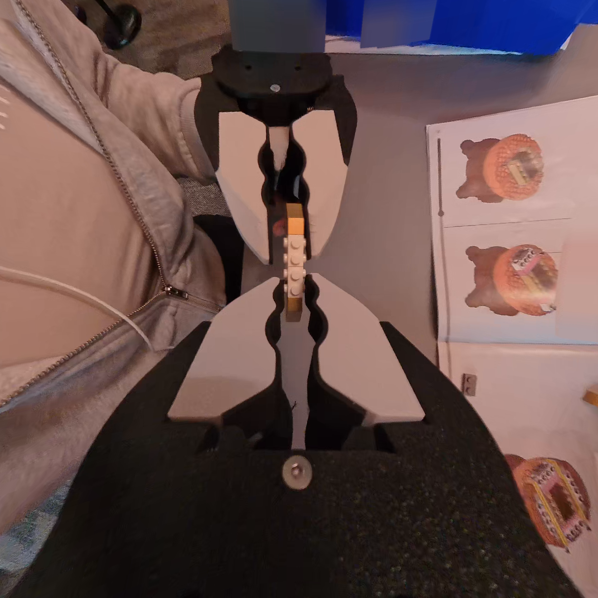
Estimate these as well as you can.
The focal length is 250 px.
<question>From where the camera sits, does the brick strip at (294, 262) lie nearer than the point at (217, 70)? True or false?</question>
<answer>true</answer>
<question>Camera-to-point at (42, 486) range? (Unit: m) Leave out the unit.</question>
<answer>0.187</answer>
<question>Distance of the point at (356, 74) relative to the brick strip at (294, 262)? (Unit: m) Leave out the unit.</question>
<answer>0.251</answer>
<question>Estimate how far from the lens the point at (473, 387) is. (Unit: m) Leave out the unit.</question>
<answer>0.199</answer>
